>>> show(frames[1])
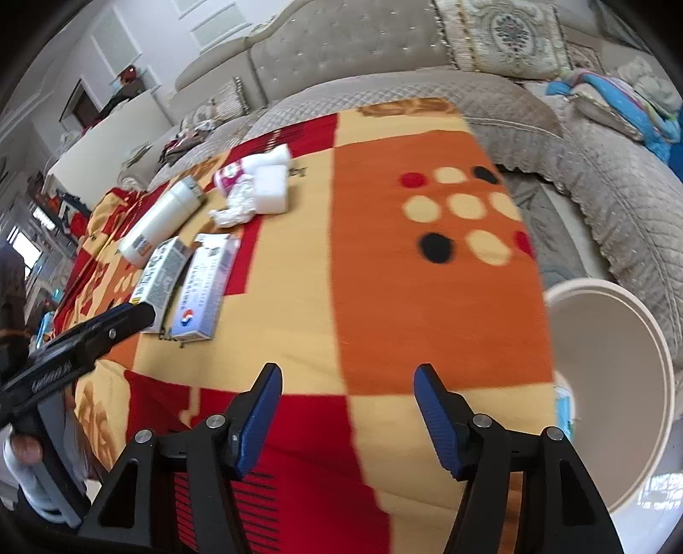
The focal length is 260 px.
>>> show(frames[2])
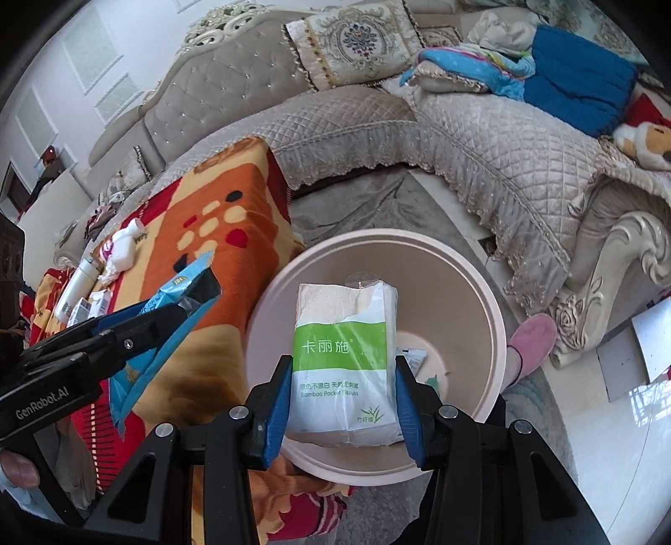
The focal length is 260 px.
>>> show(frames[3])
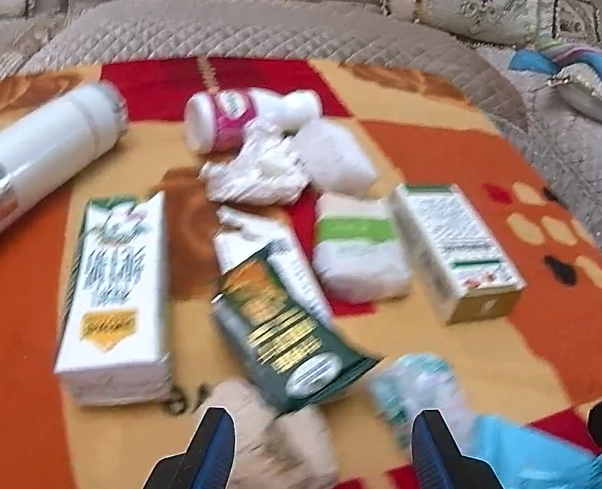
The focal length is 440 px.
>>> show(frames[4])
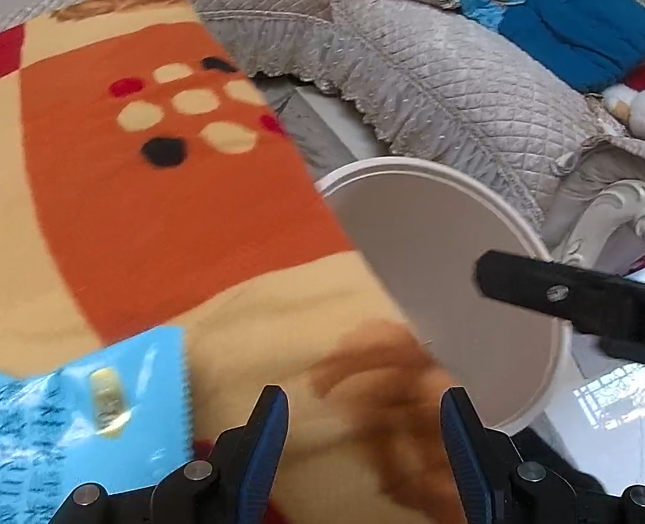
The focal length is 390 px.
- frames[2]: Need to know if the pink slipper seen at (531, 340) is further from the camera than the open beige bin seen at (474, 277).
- Yes
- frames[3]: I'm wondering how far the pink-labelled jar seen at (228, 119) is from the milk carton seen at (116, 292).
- Straight line: 17.9 cm.
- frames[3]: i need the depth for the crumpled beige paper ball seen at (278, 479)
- 13.9 cm from the camera.
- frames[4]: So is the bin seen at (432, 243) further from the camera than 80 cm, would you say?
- No
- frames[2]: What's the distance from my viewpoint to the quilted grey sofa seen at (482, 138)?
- That's 49.6 cm.
